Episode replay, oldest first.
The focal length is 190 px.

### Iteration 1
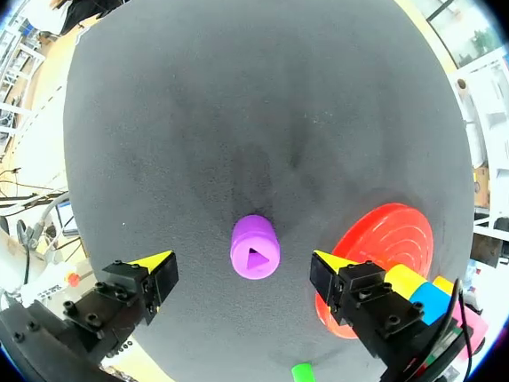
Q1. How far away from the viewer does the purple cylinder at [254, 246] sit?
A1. 4.2in

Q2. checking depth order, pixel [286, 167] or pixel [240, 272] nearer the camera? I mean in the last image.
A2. Pixel [240, 272]


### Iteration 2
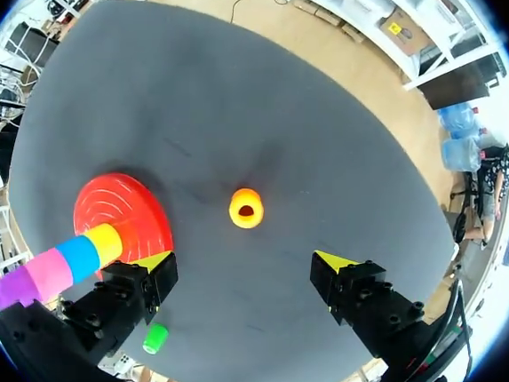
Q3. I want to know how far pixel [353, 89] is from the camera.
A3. 34.7in

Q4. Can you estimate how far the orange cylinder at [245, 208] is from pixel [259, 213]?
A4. 0.5in

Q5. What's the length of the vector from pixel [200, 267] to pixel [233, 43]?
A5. 11.9in

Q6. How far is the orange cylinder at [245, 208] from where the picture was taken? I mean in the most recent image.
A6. 6.5in

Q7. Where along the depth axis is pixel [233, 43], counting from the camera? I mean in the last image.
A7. 7.6in

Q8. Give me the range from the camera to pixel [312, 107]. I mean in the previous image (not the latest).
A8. 6.0in

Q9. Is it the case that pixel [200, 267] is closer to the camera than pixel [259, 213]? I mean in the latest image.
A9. No

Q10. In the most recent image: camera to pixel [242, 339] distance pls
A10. 9.2in

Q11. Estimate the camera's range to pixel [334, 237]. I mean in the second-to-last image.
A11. 6.3in

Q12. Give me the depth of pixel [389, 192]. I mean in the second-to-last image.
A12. 6.3in

